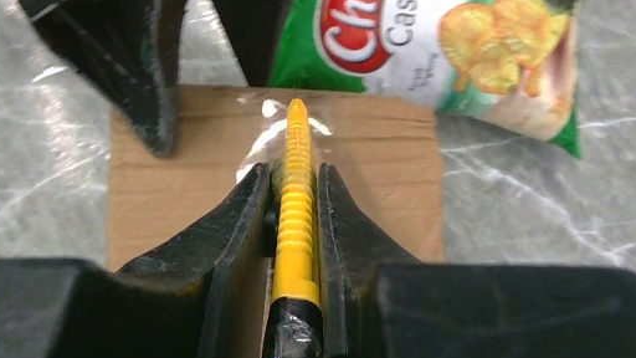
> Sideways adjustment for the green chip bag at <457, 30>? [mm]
Right by 114 millimetres
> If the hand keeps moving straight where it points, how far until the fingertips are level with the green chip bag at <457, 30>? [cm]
20.5 centimetres
